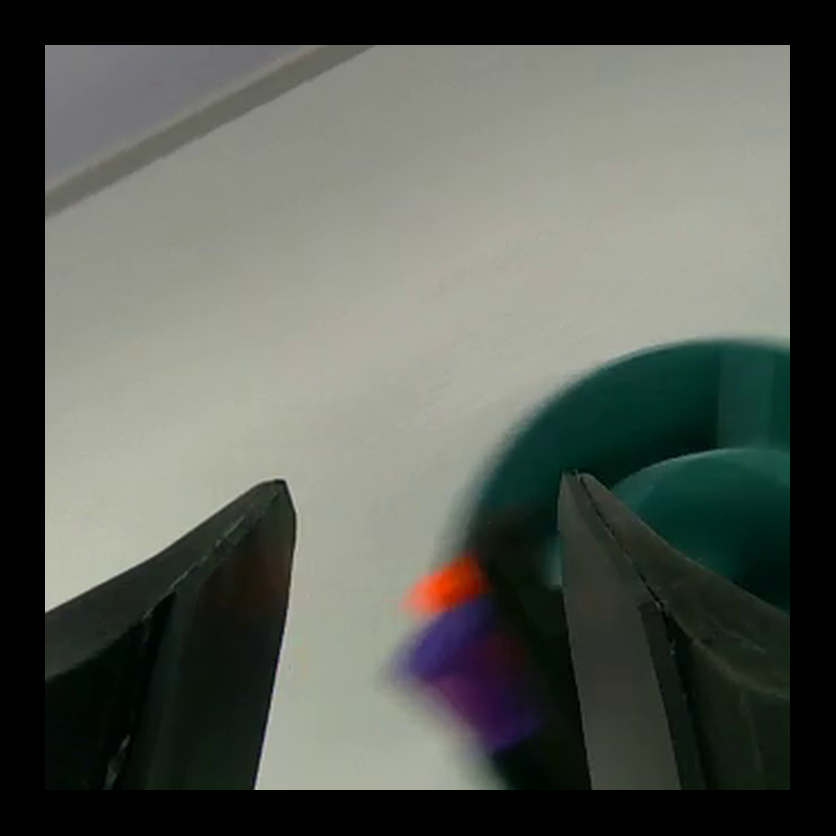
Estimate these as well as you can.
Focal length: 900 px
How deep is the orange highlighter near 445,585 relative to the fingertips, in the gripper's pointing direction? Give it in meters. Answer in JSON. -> {"result_m": 0.022}
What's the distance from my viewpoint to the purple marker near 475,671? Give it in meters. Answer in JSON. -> {"result_m": 0.203}
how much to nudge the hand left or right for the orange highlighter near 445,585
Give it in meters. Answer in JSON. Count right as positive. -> {"right_m": 0.003}
